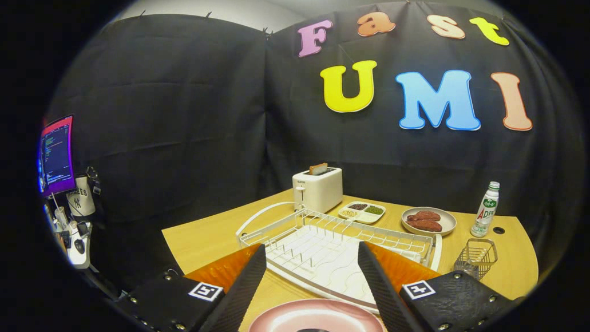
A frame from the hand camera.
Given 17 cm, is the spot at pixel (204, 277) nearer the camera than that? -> yes
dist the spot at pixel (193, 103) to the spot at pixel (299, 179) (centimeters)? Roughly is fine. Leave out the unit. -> 83
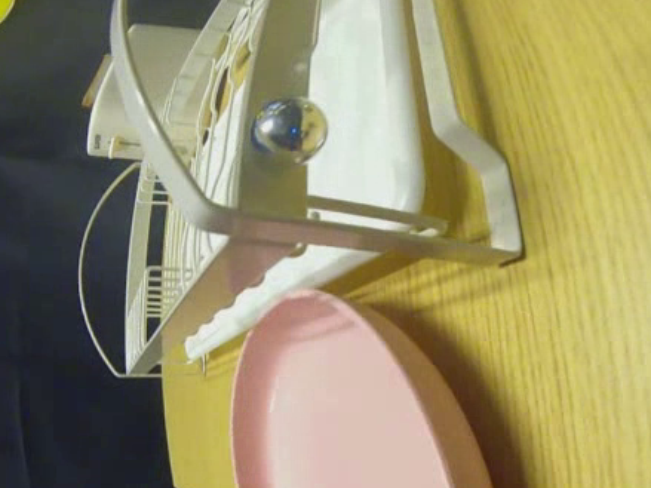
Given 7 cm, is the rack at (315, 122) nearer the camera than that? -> no
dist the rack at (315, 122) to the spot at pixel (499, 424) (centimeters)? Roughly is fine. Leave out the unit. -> 11
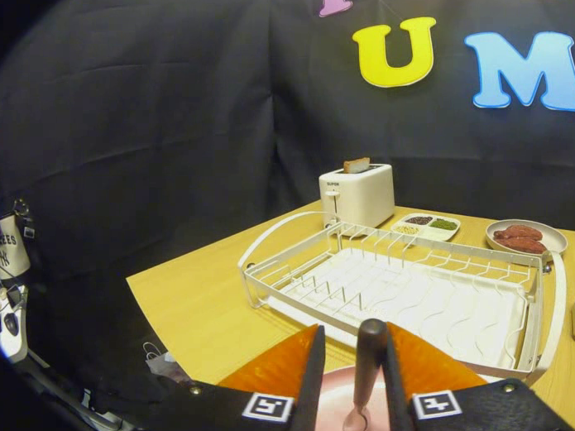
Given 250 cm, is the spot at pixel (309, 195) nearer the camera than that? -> yes
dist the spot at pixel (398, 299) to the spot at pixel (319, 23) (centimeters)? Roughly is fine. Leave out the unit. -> 125
